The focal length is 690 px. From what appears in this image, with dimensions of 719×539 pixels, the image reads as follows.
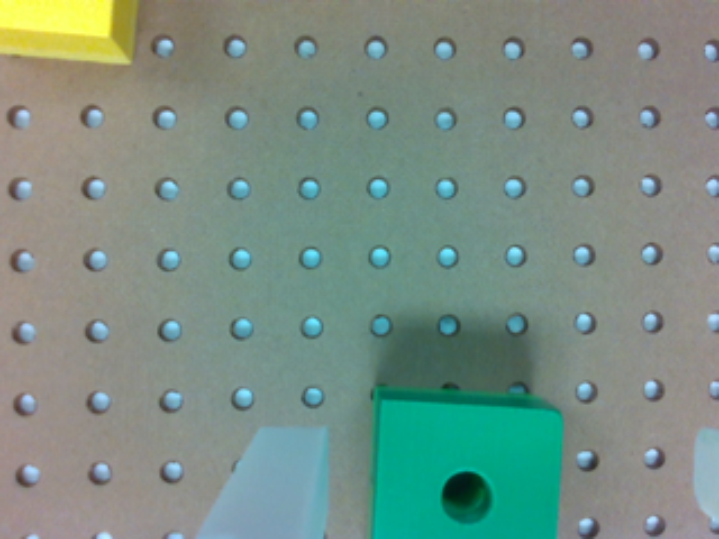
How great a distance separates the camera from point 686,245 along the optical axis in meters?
0.251

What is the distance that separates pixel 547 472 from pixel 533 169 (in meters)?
0.104

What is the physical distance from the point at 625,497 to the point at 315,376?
12.0 centimetres

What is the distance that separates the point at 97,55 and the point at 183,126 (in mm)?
35

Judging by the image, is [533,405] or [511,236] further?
[511,236]

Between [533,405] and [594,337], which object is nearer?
[533,405]

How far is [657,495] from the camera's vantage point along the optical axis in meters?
0.250

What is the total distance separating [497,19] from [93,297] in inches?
6.81

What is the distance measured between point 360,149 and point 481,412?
3.92 inches

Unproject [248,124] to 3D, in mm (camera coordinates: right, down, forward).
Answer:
(-40, -50, 243)

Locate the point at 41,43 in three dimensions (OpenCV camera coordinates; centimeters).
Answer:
(-10.3, -7.2, 22.3)

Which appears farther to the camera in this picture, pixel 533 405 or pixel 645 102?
pixel 645 102

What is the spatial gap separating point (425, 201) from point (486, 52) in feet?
0.188

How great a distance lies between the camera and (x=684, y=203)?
0.824ft

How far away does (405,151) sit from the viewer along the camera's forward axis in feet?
0.806

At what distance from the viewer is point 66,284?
0.784 feet

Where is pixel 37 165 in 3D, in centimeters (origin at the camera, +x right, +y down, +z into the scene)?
(-11.1, -3.5, 23.9)

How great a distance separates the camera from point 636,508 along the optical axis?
9.84 inches

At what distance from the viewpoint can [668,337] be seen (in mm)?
250

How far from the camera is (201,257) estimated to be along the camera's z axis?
0.791 feet

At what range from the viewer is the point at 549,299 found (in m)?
0.248
